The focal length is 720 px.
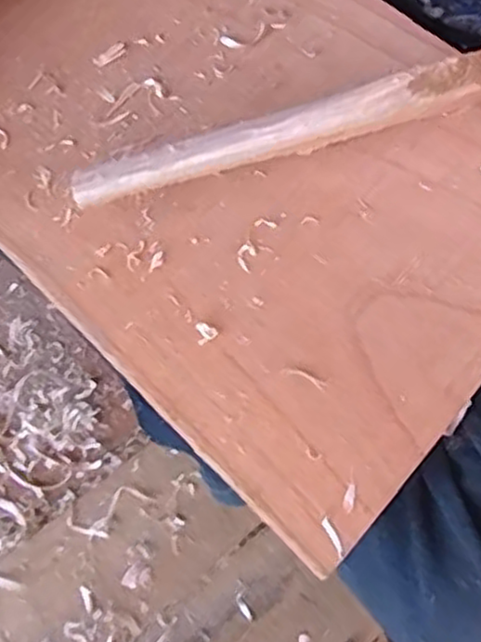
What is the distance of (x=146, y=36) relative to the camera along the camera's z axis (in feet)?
1.056

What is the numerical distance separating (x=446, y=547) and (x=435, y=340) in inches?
2.87

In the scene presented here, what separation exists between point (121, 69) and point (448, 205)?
15.7cm

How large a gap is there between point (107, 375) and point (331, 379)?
274mm

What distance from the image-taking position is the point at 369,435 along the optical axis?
0.263 metres

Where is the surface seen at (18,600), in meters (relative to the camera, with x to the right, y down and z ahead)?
(-0.130, 0.160, 0.470)

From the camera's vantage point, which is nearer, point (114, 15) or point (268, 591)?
point (114, 15)

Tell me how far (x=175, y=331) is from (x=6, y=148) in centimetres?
11.1

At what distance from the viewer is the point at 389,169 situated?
0.976ft

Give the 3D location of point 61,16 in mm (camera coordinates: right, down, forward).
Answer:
(-85, -144, 329)

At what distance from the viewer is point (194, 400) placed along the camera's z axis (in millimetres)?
269

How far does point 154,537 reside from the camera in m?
0.484

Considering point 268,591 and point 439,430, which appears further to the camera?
point 268,591

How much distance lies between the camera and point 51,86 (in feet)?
1.033

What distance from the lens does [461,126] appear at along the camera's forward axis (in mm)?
302

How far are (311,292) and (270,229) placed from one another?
0.031m

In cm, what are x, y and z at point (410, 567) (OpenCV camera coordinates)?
(6.3, 8.8, 28.0)

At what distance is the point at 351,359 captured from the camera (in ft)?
0.893

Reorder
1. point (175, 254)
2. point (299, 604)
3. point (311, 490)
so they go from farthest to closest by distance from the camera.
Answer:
point (299, 604)
point (175, 254)
point (311, 490)

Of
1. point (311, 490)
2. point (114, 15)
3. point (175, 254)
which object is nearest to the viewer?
point (311, 490)

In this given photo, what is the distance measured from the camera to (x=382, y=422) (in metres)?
0.265

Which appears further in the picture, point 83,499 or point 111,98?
point 83,499

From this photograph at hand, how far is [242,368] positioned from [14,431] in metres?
0.277
